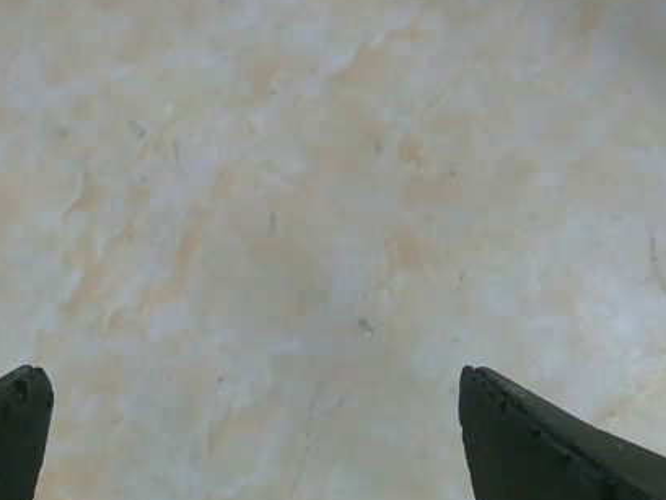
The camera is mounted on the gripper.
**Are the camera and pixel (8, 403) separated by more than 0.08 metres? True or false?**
True

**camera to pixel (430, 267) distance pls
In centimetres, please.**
Approximately 32.6 centimetres

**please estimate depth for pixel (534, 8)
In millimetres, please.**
Approximately 355 millimetres

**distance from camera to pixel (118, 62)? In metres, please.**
Approximately 0.346 metres

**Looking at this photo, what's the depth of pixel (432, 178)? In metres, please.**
Approximately 0.336 metres

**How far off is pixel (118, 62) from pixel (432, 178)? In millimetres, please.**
Approximately 164 millimetres

